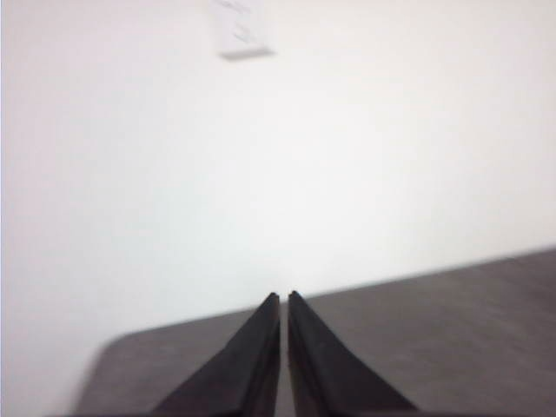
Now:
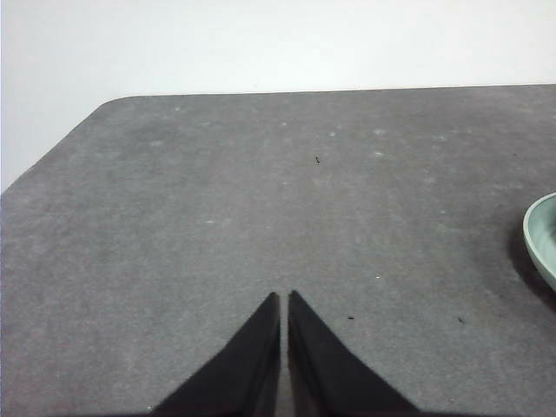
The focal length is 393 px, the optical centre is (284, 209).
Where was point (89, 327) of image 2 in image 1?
out of view
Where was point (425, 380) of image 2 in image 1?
out of view
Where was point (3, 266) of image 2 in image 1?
out of view
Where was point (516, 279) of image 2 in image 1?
out of view
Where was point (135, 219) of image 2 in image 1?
out of view
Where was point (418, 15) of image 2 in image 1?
[356, 232]
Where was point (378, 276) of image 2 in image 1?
out of view
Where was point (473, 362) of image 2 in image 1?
out of view
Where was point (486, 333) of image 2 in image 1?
out of view
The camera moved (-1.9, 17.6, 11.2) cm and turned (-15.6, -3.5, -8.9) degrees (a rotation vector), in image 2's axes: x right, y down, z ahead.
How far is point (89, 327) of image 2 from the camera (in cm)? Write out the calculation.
Match in image 1: out of view, so can't triangulate
Estimated depth ~ 26.4 cm
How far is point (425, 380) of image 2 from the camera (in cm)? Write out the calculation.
Match in image 1: out of view, so can't triangulate
Estimated depth ~ 22.8 cm
